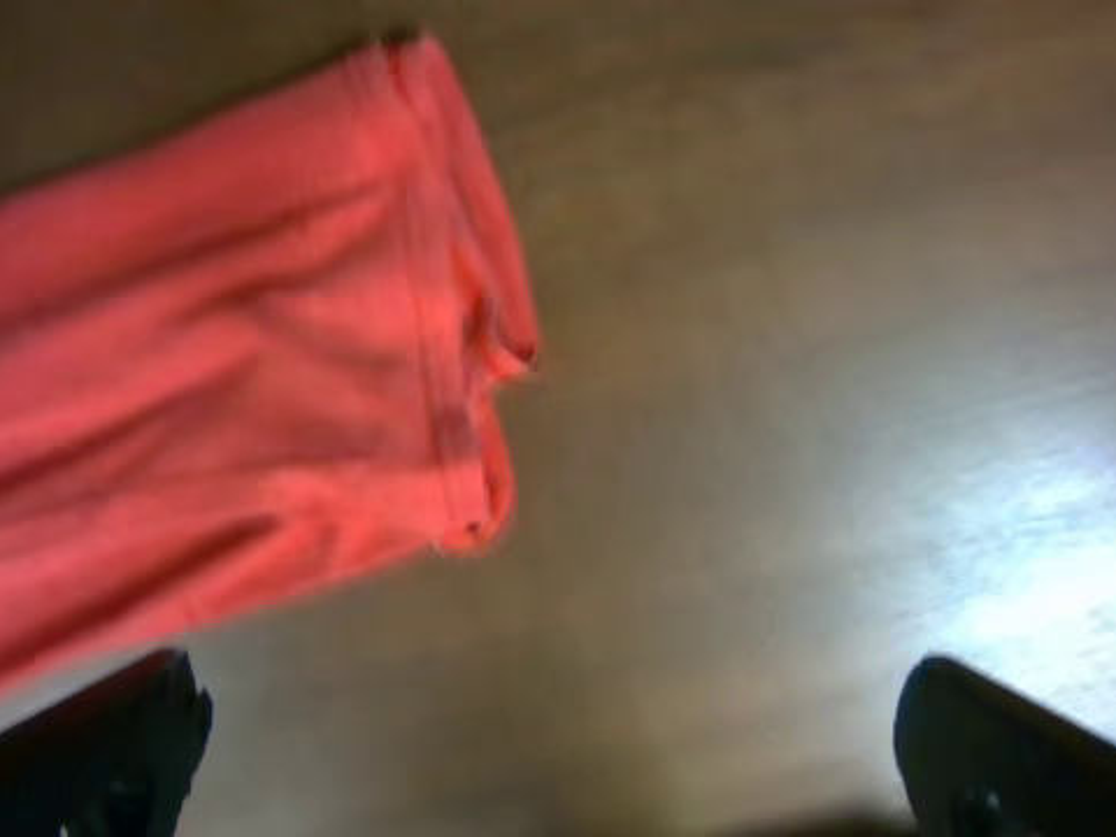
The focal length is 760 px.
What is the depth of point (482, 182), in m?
0.28
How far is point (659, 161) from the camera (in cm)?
27.8
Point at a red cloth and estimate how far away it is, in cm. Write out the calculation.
Location: (161, 370)
Edge pixels: (62, 179), (206, 623)
Apparent size = sqrt((206 - 62)^2 + (623 - 179)^2) = 467 px
Physical size: about 18.6 cm
Depth = focal length * physical size / apparent size = 760 * 18.6 / 467 = 30.3 cm
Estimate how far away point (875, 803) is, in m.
0.32
